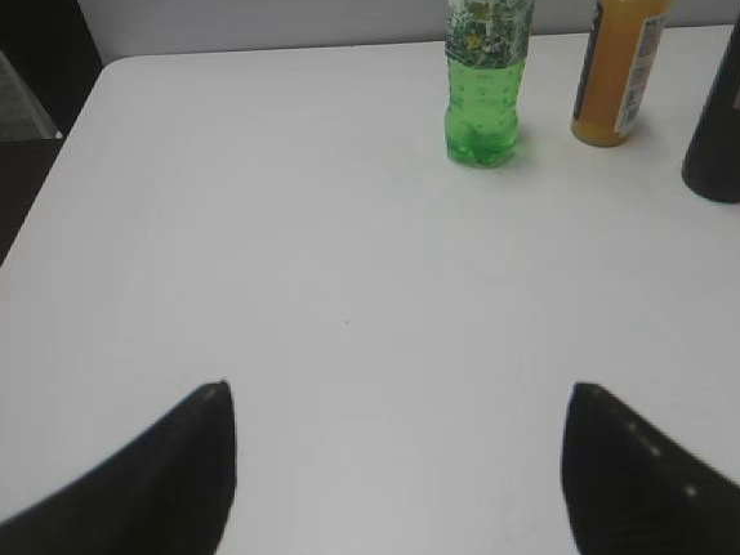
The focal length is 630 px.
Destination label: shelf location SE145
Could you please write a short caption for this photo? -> Items stand along the far side of a mostly empty white surface.
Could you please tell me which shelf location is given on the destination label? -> Shelf location SE145
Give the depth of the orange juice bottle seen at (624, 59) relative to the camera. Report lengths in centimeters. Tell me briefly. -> It's roughly 47.3cm from the lens.
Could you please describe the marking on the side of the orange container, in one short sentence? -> It has a pale label panel with rows of small dark print.
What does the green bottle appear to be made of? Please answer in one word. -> Plastic
